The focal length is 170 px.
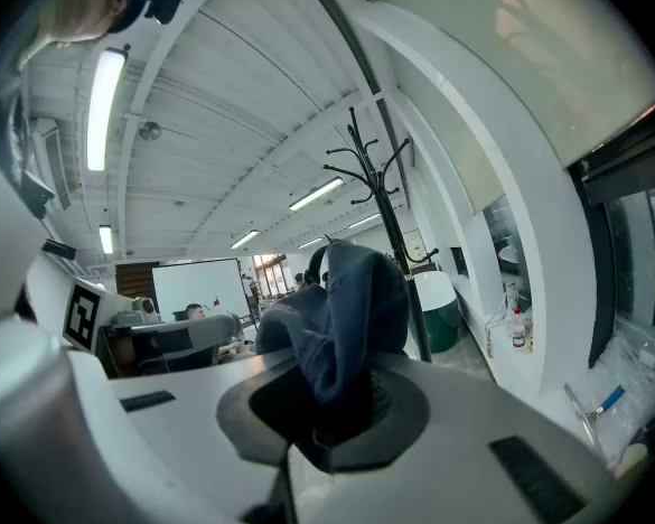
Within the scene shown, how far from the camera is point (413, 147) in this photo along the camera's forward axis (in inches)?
82.21

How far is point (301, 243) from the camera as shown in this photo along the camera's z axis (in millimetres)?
4800

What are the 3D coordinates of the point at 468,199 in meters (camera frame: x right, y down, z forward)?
(1.066, -0.469, 1.022)

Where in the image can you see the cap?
[346,315]

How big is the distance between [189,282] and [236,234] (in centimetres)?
297.1

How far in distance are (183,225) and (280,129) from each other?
3.10 m

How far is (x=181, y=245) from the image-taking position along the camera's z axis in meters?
3.86

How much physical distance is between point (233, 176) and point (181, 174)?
2.600 feet

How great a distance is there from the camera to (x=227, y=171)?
7.182ft

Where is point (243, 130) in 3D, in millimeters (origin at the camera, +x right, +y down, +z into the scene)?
(-1004, -1588, 1602)

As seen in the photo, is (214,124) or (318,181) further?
(318,181)

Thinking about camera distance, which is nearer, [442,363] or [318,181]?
[442,363]

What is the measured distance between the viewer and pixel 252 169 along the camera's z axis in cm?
234.4

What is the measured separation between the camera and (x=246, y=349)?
1.56 m

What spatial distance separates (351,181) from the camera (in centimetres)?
359.1

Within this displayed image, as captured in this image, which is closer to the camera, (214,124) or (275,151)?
(214,124)

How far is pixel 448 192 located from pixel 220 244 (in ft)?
17.19

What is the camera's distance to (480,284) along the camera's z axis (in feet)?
3.42
